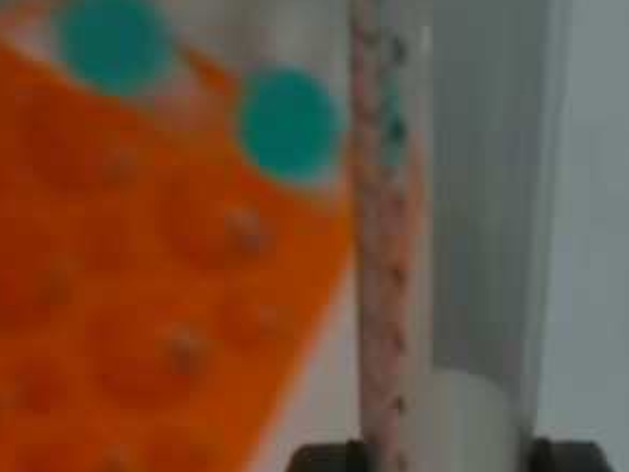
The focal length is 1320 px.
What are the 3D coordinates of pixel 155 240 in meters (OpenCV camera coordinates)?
(-0.039, 0.001, 0.328)

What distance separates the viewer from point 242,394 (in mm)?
318

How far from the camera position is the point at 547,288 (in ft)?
1.184

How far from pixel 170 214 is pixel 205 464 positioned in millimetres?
61

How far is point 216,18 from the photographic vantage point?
359 mm

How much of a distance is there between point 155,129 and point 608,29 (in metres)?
0.131

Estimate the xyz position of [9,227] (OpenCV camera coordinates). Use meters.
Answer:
(-0.075, -0.002, 0.333)

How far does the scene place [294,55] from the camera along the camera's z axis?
1.174ft

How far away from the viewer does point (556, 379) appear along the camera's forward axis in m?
0.361

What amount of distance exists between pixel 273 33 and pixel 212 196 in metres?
0.056

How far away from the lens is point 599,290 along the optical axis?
362 mm

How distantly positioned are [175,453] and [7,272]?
2.39 inches

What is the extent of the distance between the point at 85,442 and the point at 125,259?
44 mm

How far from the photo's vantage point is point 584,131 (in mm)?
366

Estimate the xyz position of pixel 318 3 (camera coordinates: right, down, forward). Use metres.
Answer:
(0.001, -0.063, 0.360)

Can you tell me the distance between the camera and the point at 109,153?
332 mm

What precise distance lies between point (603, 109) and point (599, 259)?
0.042m

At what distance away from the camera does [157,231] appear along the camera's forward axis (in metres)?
0.328
